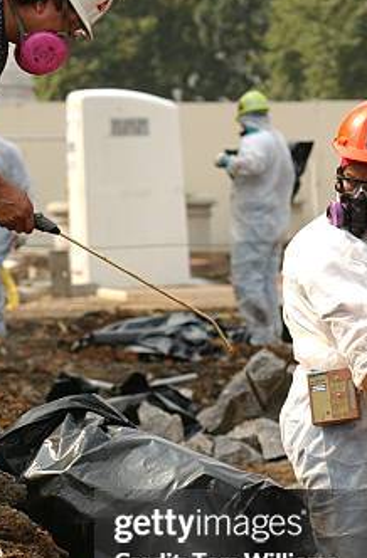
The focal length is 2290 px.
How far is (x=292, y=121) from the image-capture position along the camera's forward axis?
122 feet

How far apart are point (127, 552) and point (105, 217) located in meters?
20.5

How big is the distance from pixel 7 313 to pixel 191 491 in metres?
15.9

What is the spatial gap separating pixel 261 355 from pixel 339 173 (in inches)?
272

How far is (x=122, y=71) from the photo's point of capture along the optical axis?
2278 inches

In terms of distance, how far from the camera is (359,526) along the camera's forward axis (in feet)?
20.9

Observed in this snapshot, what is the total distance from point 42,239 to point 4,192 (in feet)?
83.3

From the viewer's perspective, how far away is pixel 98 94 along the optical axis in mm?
27261

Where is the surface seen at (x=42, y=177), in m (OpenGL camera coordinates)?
(-2.20, 1.60, -35.93)

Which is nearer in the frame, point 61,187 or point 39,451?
point 39,451

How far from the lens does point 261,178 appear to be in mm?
18187

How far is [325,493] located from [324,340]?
1.41 ft

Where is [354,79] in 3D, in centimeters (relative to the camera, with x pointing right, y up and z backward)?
(390, 455, -5235)

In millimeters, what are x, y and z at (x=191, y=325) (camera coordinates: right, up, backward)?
(57, -349, -17250)

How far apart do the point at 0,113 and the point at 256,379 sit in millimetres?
23956

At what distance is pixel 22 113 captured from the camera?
3653cm

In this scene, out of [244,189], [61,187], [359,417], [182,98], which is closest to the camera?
[359,417]

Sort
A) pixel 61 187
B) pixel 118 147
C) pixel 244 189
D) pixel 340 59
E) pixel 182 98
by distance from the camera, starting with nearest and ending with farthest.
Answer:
1. pixel 244 189
2. pixel 118 147
3. pixel 61 187
4. pixel 340 59
5. pixel 182 98

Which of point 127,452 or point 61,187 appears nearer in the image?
point 127,452

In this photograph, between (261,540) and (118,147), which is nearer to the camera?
(261,540)

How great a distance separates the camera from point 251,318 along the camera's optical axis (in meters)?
17.8

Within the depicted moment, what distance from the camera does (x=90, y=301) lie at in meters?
25.3

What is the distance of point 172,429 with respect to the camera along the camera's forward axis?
1141 centimetres
